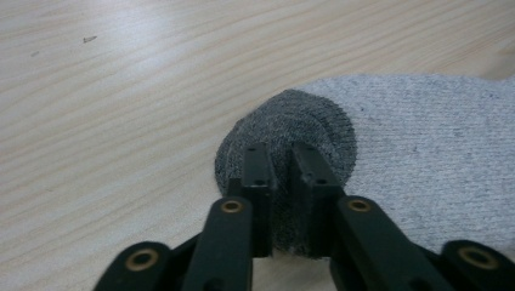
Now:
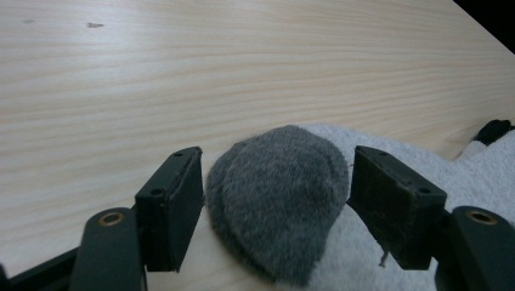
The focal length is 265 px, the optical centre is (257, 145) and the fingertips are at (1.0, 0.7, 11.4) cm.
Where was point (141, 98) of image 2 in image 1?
[142, 98]
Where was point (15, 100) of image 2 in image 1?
[40, 128]
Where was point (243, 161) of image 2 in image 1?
[239, 143]
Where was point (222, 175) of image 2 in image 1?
[225, 160]
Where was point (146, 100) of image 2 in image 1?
[147, 98]
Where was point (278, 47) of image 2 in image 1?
[273, 2]
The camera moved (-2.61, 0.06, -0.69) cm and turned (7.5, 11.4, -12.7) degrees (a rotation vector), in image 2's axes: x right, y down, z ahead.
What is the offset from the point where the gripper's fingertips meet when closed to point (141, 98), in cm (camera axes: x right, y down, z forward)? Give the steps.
Same point in image 1: (142, 98)
Lens distortion: small
With the camera's turn undone = (142, 98) rotated by (-7.5, -11.4, 12.7) degrees = (88, 98)
Shift in x = 88 - 141 = -53 px
Pixels from centre = 88 - 257 = -169 px
Depth = (focal length * move right - pixels from centre * move ahead) / shift = (265 * (-2.61) - (-169) * (-0.69)) / (-53) = (-691.65 - 116.61) / (-53) = -808.26 / (-53) = 15.3 cm
Right of the camera = (x - centre x) * depth / focal length = (141 - 257) * 15.3 / 265 = -6.7 cm
Down from the camera = (y - centre y) * depth / focal length = (98 - 145) * 15.3 / 265 = -2.7 cm
Offset = (right, down, depth) - fingertips = (-6.7, -2.7, 15.3) - (1.0, 0.7, 11.4) = (-7.7, -3.4, 3.9) cm
If I closed now, would that point be between the fingertips? no
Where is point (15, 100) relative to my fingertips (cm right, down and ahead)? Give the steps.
Same point in image 1: (40, 128)
Lens distortion: small
With the camera's turn undone = (40, 128) rotated by (-7.5, -11.4, 12.7) degrees = (-55, 99)
Shift in x = -55 - 15 = -70 px
Pixels from centre = -55 - 257 = -312 px
Depth = (focal length * move right - pixels from centre * move ahead) / shift = (265 * (-2.61) - (-312) * (-0.69)) / (-70) = (-691.65 - 215.28) / (-70) = -906.93 / (-70) = 13.0 cm
Right of the camera ~ -12.0 cm
Down from the camera ~ -2.3 cm
Offset = (right, down, depth) - fingertips = (-12.0, -2.3, 13.0) - (1.0, 0.7, 11.4) = (-13.0, -3.0, 1.6) cm
If I closed now, would that point be between the fingertips? no
